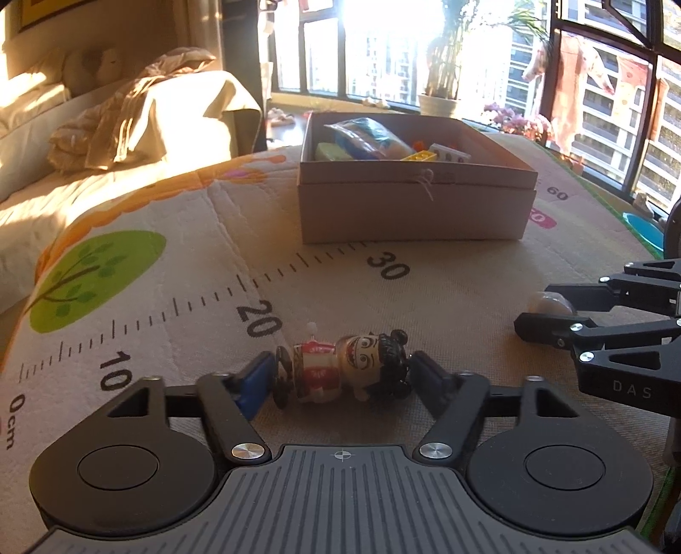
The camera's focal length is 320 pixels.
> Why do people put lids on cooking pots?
A lid traps heat and steam, so food cooks faster.
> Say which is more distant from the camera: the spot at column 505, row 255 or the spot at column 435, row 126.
the spot at column 435, row 126
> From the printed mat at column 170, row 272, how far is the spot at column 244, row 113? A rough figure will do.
76 cm
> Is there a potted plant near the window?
Yes, there is.
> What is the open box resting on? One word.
Mat
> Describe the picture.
A gripper holds a small painted figurine above a mat printed with a ruler, with an open box of items behind it, a second gripper at the right, and a bed and sunny windows in the background.
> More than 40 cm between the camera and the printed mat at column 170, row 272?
no
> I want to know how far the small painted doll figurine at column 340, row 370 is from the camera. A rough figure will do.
13 cm
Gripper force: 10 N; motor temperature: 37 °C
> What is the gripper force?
10 N
